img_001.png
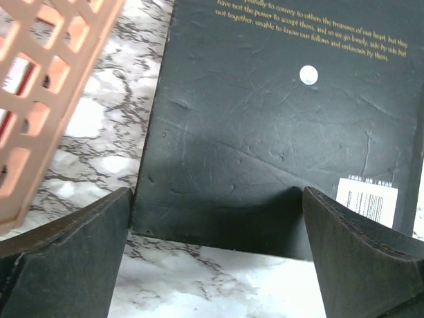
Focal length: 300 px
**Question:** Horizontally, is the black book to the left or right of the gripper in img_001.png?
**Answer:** Right.

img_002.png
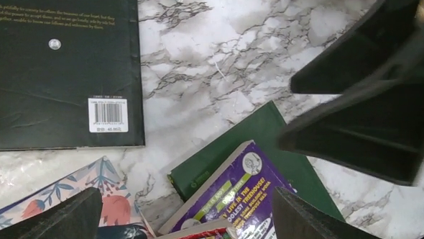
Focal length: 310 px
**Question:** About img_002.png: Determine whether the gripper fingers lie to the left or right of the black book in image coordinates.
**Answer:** Right.

